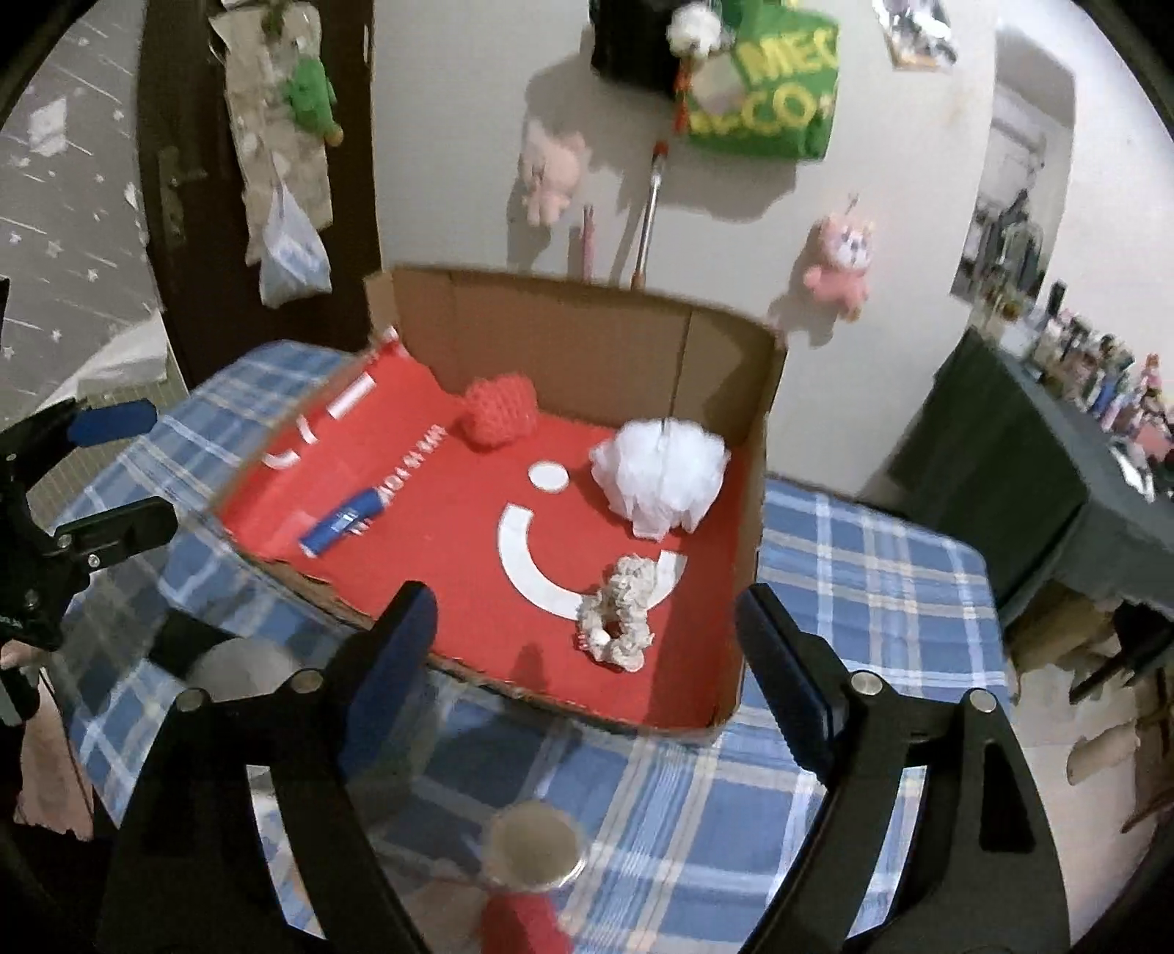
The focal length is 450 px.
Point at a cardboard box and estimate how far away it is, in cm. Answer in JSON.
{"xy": [605, 356], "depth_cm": 37.1}
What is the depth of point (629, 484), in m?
0.308
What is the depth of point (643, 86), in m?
0.726
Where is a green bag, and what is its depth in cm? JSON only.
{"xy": [764, 97], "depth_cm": 59.6}
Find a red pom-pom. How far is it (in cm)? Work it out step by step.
Location: (503, 405)
Edges: (494, 379), (505, 444)
Apparent size = sqrt((505 - 494)^2 + (444 - 379)^2) = 66 px
Physical size: about 5.5 cm
Distance = focal length * physical size / apparent size = 450 * 5.5 / 66 = 37.5 cm
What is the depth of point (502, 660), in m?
0.249
